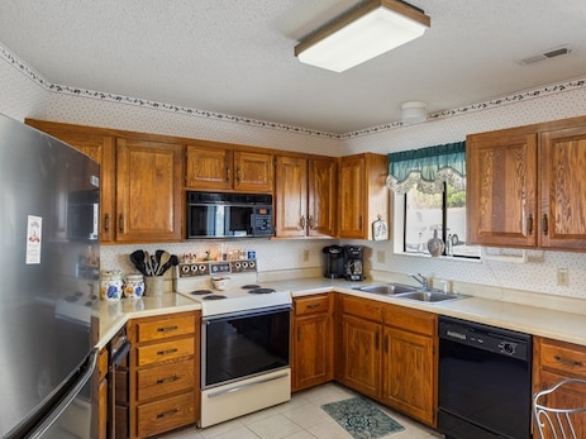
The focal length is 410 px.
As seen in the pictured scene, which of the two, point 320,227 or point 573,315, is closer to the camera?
point 573,315

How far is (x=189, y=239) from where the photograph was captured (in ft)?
10.8

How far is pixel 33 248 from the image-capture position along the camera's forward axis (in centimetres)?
114

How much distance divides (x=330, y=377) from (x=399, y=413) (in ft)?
2.40

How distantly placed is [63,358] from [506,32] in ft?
7.89

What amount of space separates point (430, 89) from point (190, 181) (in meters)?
1.94

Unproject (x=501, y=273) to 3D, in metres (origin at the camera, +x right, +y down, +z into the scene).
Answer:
(1.60, 0.42, 3.03)

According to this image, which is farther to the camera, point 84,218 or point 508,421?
point 508,421

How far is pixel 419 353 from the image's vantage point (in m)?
2.90

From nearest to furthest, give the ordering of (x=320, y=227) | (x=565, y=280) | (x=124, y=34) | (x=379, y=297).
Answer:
1. (x=124, y=34)
2. (x=565, y=280)
3. (x=379, y=297)
4. (x=320, y=227)

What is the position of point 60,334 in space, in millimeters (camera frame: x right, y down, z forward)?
(-719, 360, 1306)

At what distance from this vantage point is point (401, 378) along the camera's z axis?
3.03 m

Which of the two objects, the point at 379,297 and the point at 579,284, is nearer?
the point at 579,284

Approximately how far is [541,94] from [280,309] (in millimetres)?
2503

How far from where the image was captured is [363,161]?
3851 millimetres

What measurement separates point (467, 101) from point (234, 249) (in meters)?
2.34

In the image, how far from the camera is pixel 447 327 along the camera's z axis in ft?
8.87

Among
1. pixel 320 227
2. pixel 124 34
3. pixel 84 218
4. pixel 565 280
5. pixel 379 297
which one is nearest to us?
pixel 84 218

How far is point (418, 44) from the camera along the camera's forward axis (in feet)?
7.37

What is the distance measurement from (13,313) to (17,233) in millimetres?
195

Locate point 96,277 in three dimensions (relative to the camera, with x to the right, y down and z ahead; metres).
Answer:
(-0.86, 0.26, 1.86)

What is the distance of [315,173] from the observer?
157 inches

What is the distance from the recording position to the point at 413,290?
3591mm
